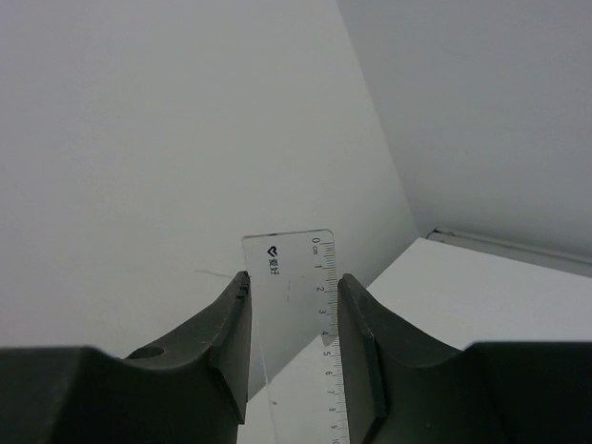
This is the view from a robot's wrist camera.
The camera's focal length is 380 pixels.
Question: Report the depth value at the spot at pixel column 238, row 187.
Answer: 24.4 inches

Question: Say whether the spot at pixel column 431, row 217 is located less than 52 inches from the camera that shot this. Return a boolean.
Answer: true

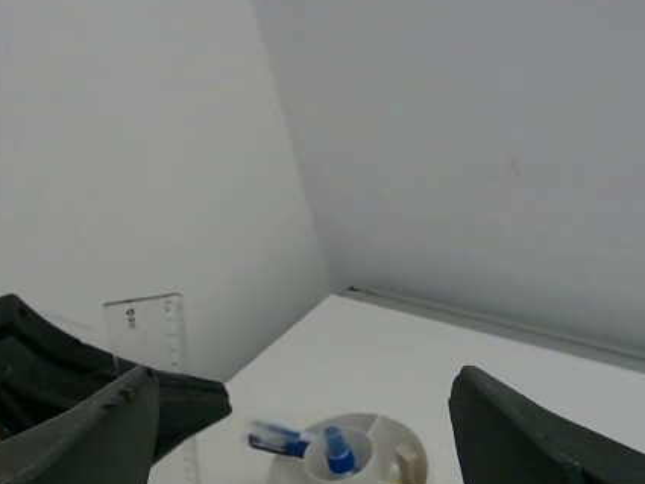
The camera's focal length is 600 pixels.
Question: Report the depth value at the spot at pixel column 214, row 25.
Answer: 33.2 inches

Question: Say whether the spot at pixel column 3, row 61 is located less than 20 inches from the camera that shot this. Return a boolean.
Answer: false

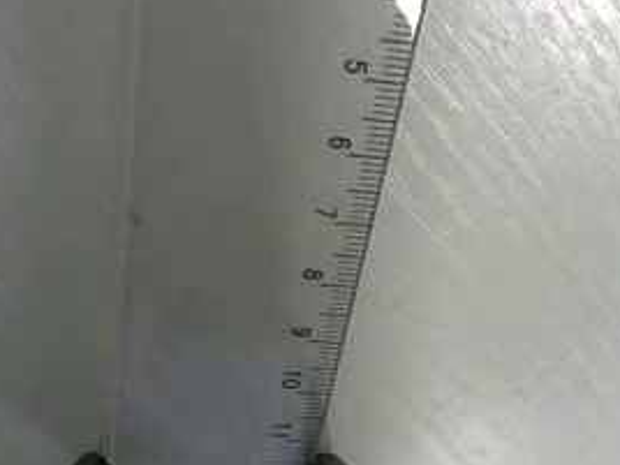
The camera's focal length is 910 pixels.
Question: Report the depth value at the spot at pixel column 382, row 149.
Answer: 4.6 inches

Question: Say whether the spot at pixel column 368, row 28 is located less than 3.1 inches from the camera that shot this. Return a boolean.
Answer: false

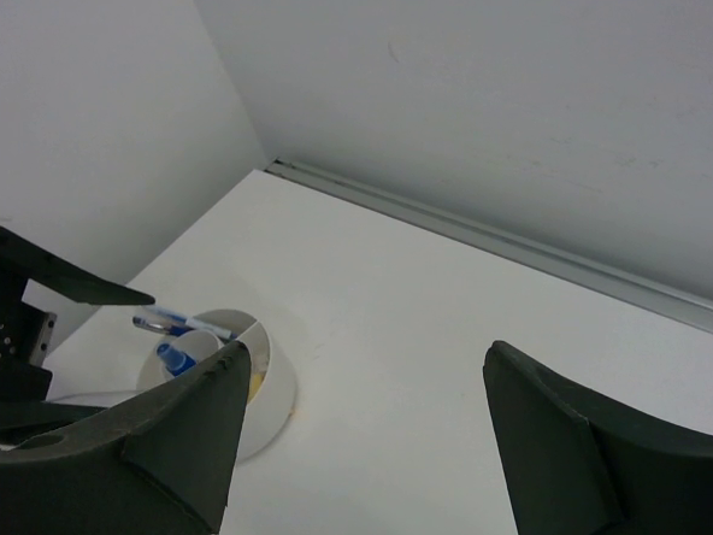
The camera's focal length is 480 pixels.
Question: Report the depth value at the spot at pixel column 610, row 235.
Answer: 21.6 inches

Question: Say whether the spot at pixel column 239, row 386 is located less than 8.2 inches from the camera that shot this. Return a boolean.
Answer: true

